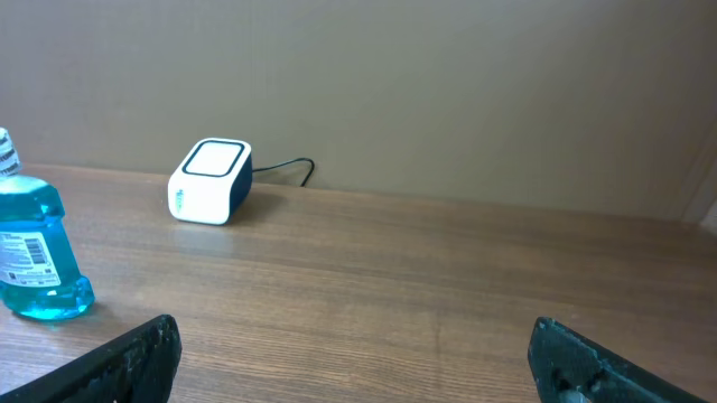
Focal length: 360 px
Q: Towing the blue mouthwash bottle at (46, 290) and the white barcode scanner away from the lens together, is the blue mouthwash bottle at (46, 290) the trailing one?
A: yes
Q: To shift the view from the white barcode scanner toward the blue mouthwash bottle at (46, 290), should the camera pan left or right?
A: left
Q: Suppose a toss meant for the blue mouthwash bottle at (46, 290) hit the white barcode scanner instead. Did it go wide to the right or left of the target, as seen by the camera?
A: right
